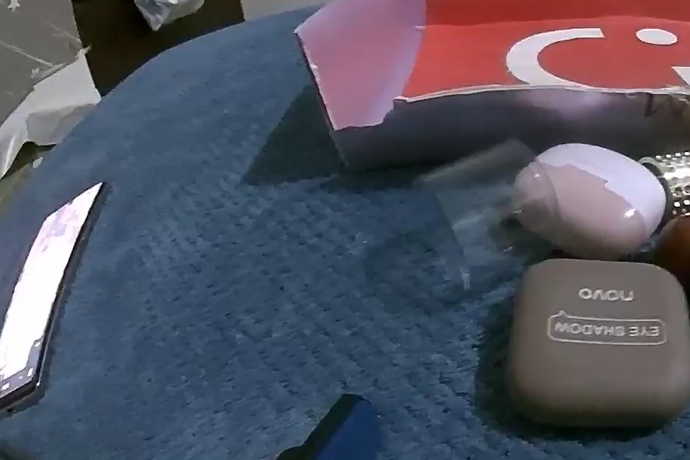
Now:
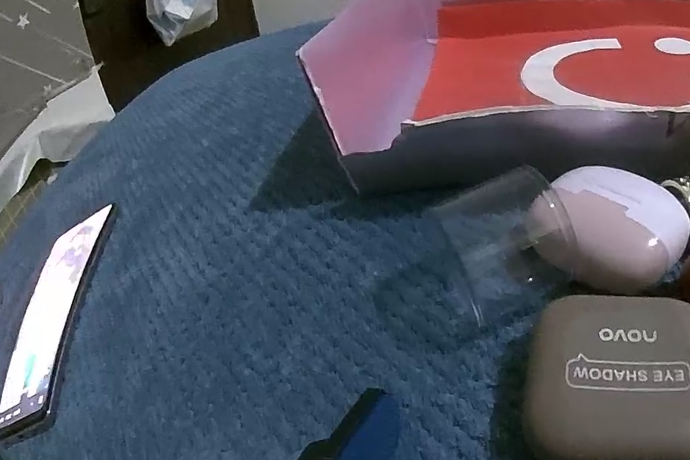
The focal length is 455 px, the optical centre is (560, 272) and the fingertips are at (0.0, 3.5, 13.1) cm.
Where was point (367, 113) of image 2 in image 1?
[359, 92]
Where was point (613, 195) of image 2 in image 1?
[593, 169]
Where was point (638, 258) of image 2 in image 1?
[617, 227]
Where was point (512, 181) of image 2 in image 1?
[498, 155]
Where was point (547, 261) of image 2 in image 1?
[530, 230]
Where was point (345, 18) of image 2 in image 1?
[342, 2]
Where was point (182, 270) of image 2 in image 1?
[175, 243]
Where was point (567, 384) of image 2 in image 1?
[549, 338]
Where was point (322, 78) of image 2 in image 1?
[319, 57]
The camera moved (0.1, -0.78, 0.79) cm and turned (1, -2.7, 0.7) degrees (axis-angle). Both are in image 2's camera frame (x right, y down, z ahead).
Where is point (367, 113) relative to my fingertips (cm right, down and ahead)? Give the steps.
Same point in image 1: (359, 92)
Lens distortion: too large to triangulate
Estimated depth ≈ 19.5 cm
Right of the camera ≈ -9.3 cm
Down from the camera ≈ -7.7 cm
Offset = (right, down, depth) − fingertips = (-9.3, -7.7, 19.5) − (0.0, 3.5, 13.1) = (-9.3, -11.2, 6.4) cm
Between the fingers? no
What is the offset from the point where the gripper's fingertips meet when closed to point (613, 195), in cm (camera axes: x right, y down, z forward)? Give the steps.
Same point in image 1: (593, 169)
Lens distortion: small
Corrected for the turn = (593, 169) rotated by (-1, 2.7, -0.7) degrees = (613, 176)
Disparity in y = 176 − 195 = -19 px
Pixels from centre = 176 − 272 = -96 px
Depth = (focal length × move down − pixels from centre × move ahead) / disparity = (455 × (-0.78) − (-96) × 0.79) / (-19) = (-354.9 − (-75.84)) / (-19) = -279.06 / (-19) = 14.7 cm
Right of the camera = (x − centre x) × depth / focal length = (613 − 560) × 14.7 / 455 = 1.7 cm
Down from the camera = (y − centre y) × depth / focal length = (195 − 272) × 14.7 / 455 = -2.5 cm
Offset = (right, down, depth) − fingertips = (1.7, -2.5, 14.7) − (0.0, 3.5, 13.1) = (1.7, -6.0, 1.6) cm
Between the fingers? no
